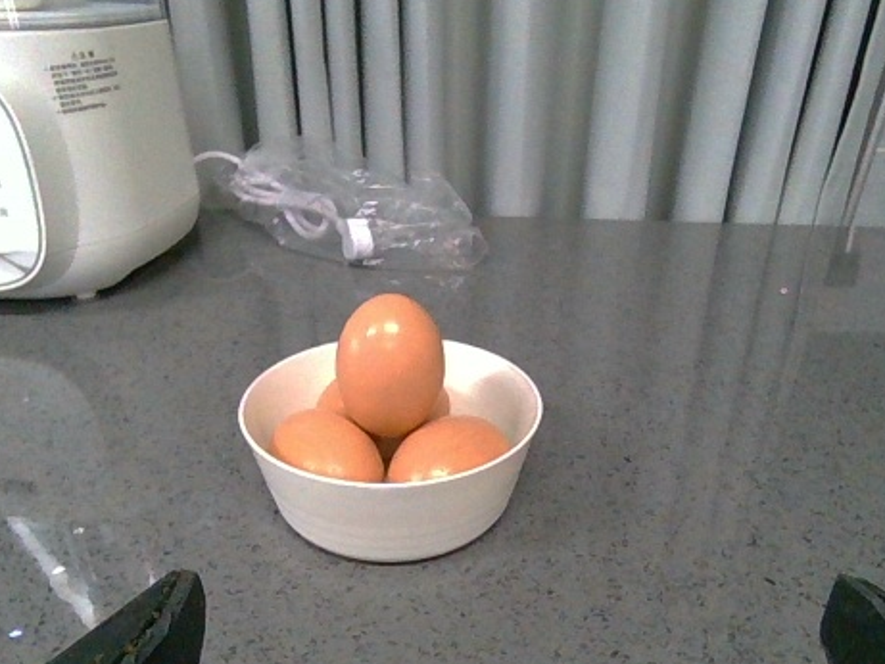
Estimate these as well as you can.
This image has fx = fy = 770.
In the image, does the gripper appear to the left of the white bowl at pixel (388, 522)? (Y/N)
N.
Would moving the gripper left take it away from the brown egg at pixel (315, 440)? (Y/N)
N.
